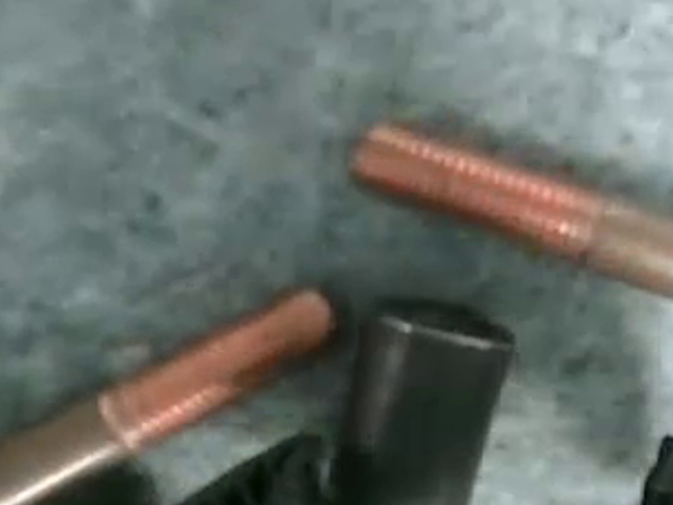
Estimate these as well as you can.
Input: Find the distance between the dark sleeve near (419, 455) and the spot at pixel (160, 114). Measure in inches.
Output: 2.1
Input: what depth is the spot at pixel (361, 382) at
Measure in inches.
Output: 4.4
Input: what depth is the dark sleeve near (419, 455) at
Measure in inches.
Output: 4.3
Input: How far are the spot at pixel (361, 382) and the spot at pixel (368, 339) from each other (inches)?
Output: 0.2
Input: How distant is the spot at pixel (625, 207) from the spot at pixel (291, 213) (inches)?
Output: 1.6
Input: how far away is the spot at pixel (291, 213) from the camera in this shot
Measure in inches.
Output: 4.9
Input: 10 inches — is the spot at pixel (18, 122) closer than that to the camera? (Y/N)
Output: Y
